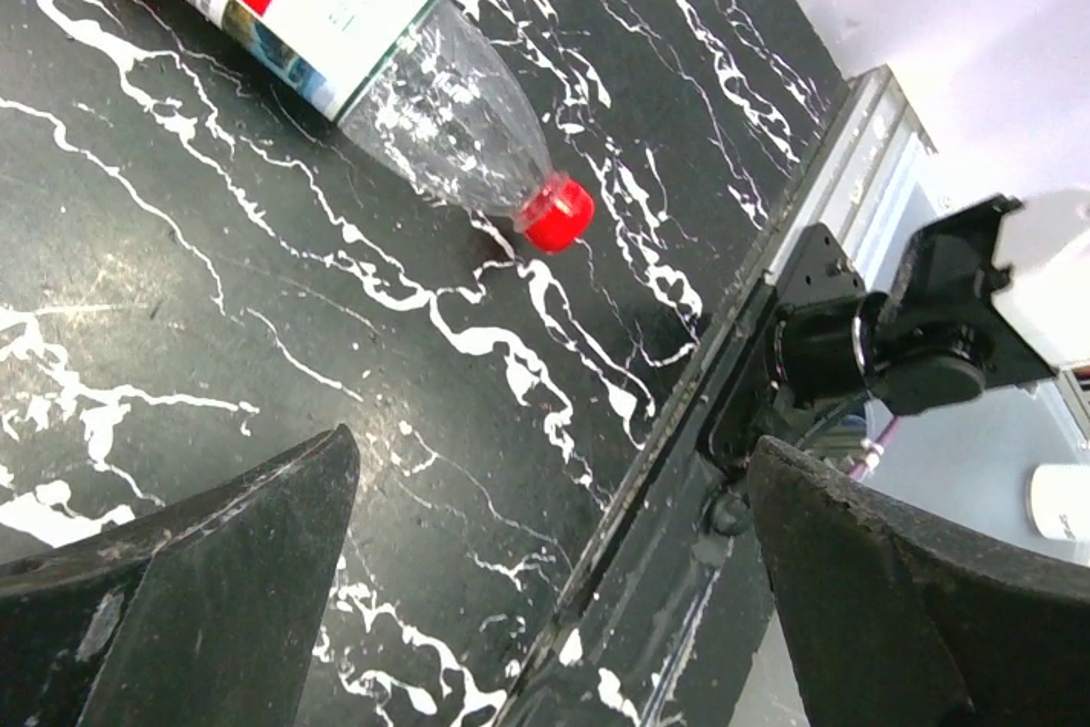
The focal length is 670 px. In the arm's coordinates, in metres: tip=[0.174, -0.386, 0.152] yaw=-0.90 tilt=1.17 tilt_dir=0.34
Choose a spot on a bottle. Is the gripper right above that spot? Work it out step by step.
Bottle: at (381, 54)
Where the gripper would land: (345, 465)
Gap right in the picture ≈ -0.016 m (measured in the arm's xy plane; from this camera angle, the point appears right of the landing spot)
Gap up in the picture ≈ 0.137 m
Picture right, in the arm's axes = (cos(yaw), sin(yaw)) = (cos(-0.90), sin(-0.90)) = (0.622, -0.783)
Picture up, in the arm's axes = (-sin(yaw), cos(yaw)) = (0.783, 0.622)
Move = gap right × picture right + gap up × picture up = -0.016 × (0.622, -0.783) + 0.137 × (0.783, 0.622) = (0.097, 0.098) m
Goal = tip + move = (0.174, -0.386) + (0.097, 0.098) = (0.271, -0.288) m
Length of the move = √(0.097² + 0.098²) = 0.138 m
Lined up (within 0.02 m)? 0.138 ≥ 0.02, so no
